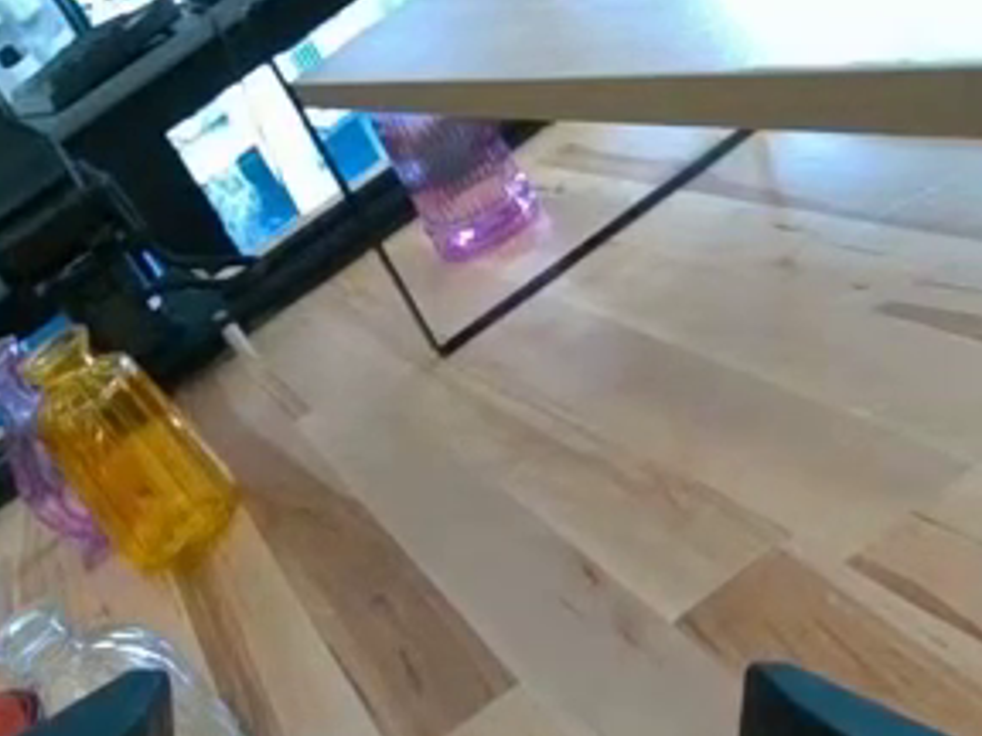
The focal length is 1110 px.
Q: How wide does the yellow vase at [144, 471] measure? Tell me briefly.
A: Looks like 5.9 cm.
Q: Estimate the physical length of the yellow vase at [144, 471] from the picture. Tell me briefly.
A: Roughly 11.7 cm at its longest.
